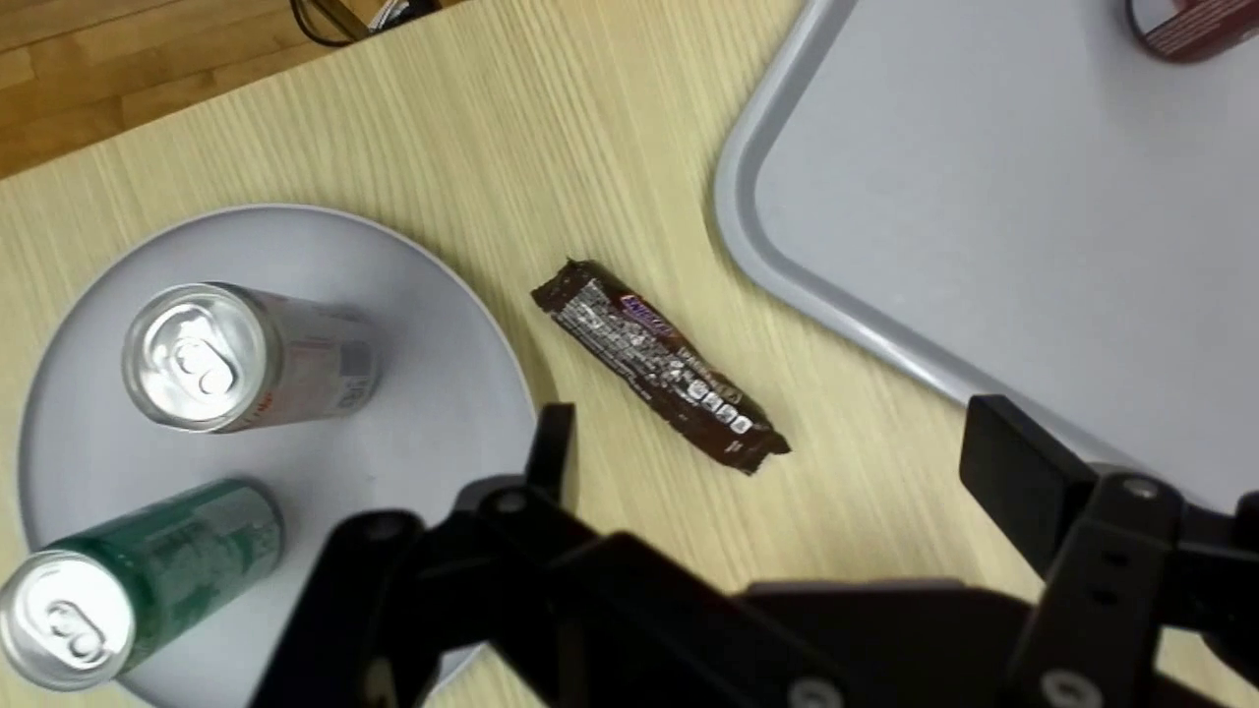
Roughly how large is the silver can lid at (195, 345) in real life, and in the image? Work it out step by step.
True size: about 5.2 cm
Endpoints: (195, 283), (195, 430)
Size in pixels = 430 - 283 = 147 px
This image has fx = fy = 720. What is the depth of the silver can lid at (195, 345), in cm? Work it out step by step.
Distance = focal length * true size / size in pixels = 720 * 5.2 / 147 = 25.5 cm
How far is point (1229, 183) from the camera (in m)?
0.35
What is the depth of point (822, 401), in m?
0.35
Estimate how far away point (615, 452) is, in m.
0.36
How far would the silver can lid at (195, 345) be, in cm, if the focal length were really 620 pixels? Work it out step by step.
Distance = focal length * true size / size in pixels = 620 * 5.2 / 147 = 21.9 cm
